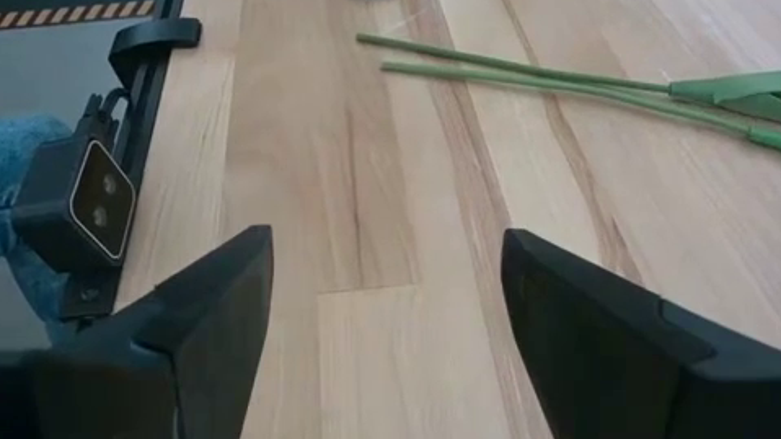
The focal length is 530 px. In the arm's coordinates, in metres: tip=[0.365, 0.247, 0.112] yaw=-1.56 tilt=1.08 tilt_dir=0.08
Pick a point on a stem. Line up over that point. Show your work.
Stem: at (587, 79)
Going straight down, the gripper lands at: (414, 412)
Error right in the picture ≈ 0.117 m
Error up in the picture ≈ 0.177 m
Picture right, in the arm's axes = (cos(yaw), sin(yaw)) = (cos(-1.56), sin(-1.56)) = (0.011, -1.000)
Picture up, in the arm's axes = (-sin(yaw), cos(yaw)) = (1.000, 0.011)
Move = error right · picture right + error up · picture up = 0.117 · (0.011, -1.000) + 0.177 · (1.000, 0.011) = (0.178, -0.115) m
Target = tip + move = (0.365, 0.247) + (0.178, -0.115) = (0.543, 0.132) m
Length of the move = √(0.178² + (-0.115)²) = 0.212 m
Already lined up (within 0.02 m)? 0.212 ≥ 0.02, so no
